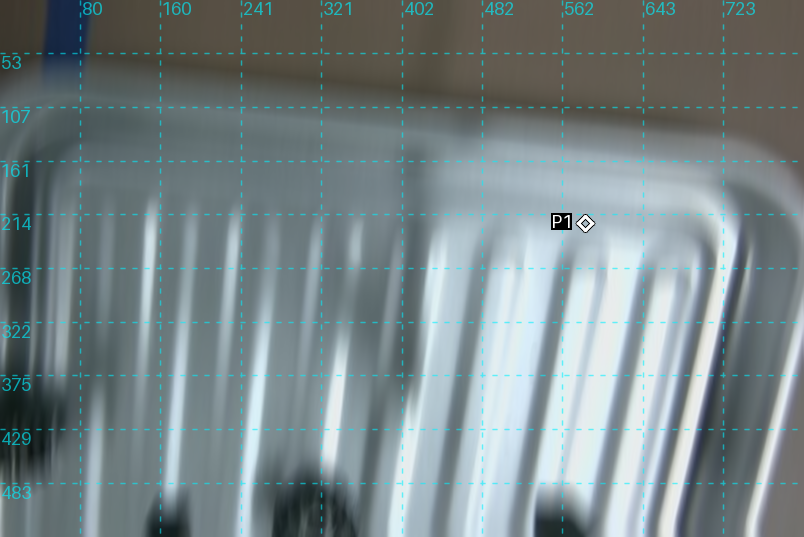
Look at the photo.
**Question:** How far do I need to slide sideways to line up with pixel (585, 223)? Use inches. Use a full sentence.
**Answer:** The left/right displacement of pixel (585, 223) relative to the tool tip is 2.2 inches right.

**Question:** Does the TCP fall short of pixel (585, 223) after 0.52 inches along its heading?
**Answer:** Yes

